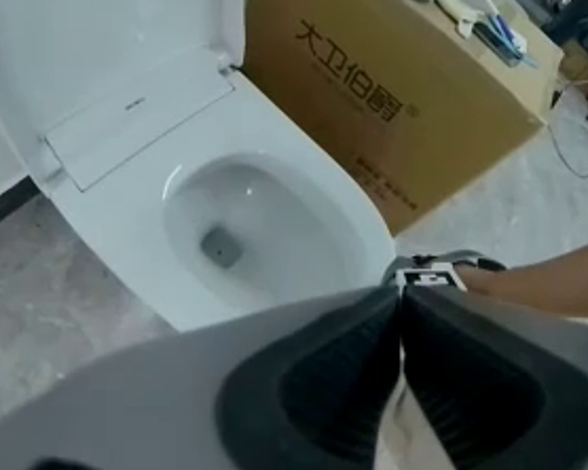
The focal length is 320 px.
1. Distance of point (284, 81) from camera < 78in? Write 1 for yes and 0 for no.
1
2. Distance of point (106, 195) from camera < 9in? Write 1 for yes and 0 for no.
0
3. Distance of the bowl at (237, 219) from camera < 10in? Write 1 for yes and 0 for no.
0
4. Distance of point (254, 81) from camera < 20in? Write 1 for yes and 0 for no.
0
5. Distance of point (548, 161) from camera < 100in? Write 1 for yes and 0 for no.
1
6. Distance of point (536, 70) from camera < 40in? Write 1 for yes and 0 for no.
1
